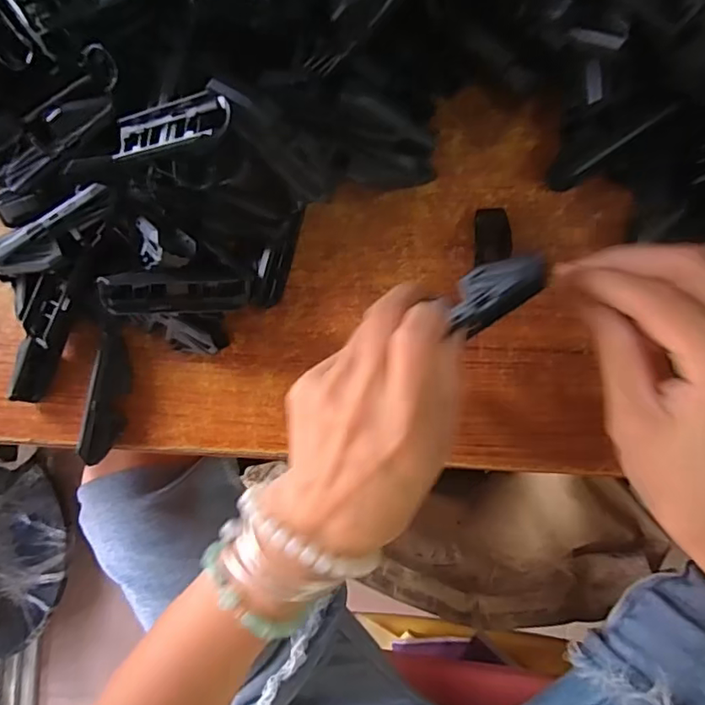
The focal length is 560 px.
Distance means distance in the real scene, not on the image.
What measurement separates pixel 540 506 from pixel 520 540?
0.190 feet

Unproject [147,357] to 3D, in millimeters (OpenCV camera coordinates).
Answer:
(-122, 3, 324)

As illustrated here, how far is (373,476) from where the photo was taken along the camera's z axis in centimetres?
21.7

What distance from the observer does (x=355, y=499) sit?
226 millimetres

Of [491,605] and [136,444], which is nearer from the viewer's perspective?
[136,444]

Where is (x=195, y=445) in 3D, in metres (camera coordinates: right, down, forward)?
(-0.091, 0.053, 0.315)

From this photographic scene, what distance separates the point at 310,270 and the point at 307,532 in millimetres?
147

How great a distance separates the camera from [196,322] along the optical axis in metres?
0.298

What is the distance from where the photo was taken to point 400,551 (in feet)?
1.896

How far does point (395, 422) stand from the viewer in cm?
20.7

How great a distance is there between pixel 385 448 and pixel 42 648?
991 mm

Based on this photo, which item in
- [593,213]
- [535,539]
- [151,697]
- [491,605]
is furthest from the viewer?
[535,539]

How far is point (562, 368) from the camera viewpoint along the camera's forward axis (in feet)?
0.987

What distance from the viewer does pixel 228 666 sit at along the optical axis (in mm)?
263

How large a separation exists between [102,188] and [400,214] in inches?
6.25

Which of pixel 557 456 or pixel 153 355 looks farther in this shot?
pixel 153 355

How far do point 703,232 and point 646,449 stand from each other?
0.438 ft

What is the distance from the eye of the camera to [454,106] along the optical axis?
0.318 meters

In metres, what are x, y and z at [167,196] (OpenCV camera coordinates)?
(-0.096, -0.080, 0.281)

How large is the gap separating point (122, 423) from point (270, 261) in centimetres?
12.7

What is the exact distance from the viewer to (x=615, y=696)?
1.308 feet

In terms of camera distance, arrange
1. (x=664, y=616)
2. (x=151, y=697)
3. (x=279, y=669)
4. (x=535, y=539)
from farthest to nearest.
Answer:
(x=535, y=539)
(x=664, y=616)
(x=279, y=669)
(x=151, y=697)

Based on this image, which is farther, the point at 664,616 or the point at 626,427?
the point at 664,616
